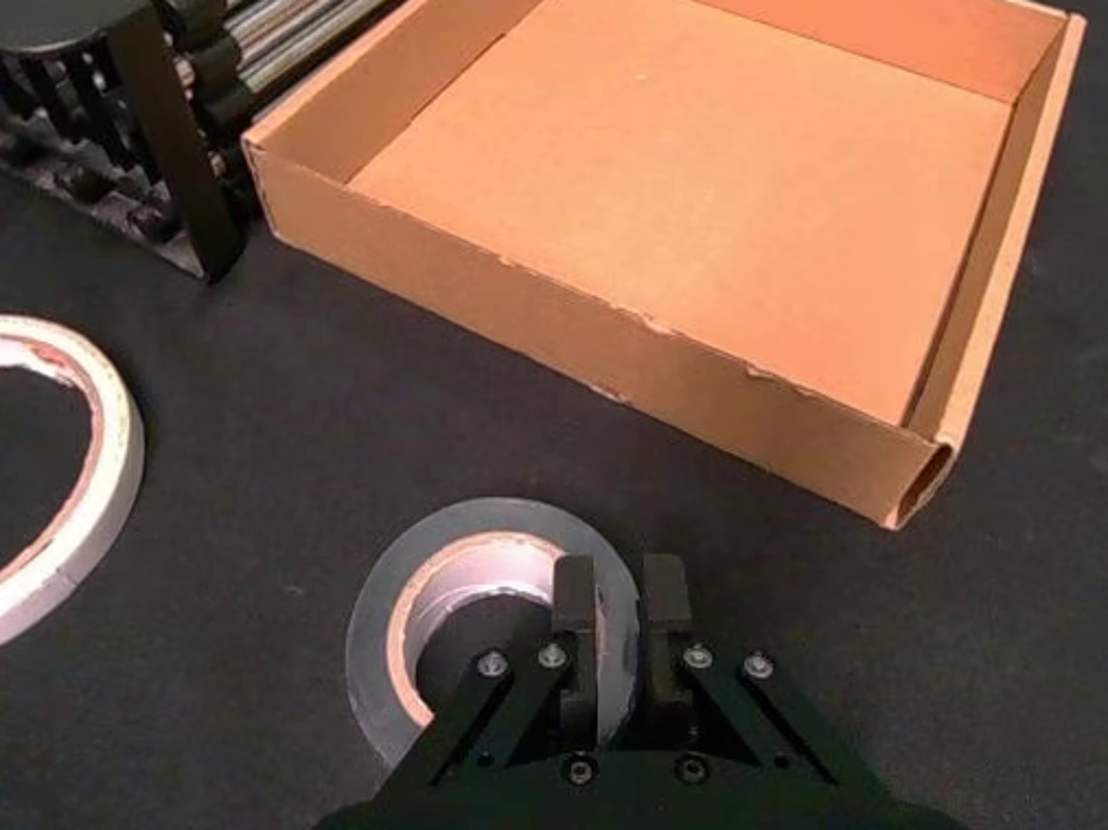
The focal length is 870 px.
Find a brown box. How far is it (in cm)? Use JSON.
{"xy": [541, 294], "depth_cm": 21.8}
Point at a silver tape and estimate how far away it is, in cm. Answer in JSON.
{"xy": [439, 603], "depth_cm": 19.4}
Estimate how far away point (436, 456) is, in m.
0.222
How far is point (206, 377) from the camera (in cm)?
23.5
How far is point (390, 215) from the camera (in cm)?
22.7
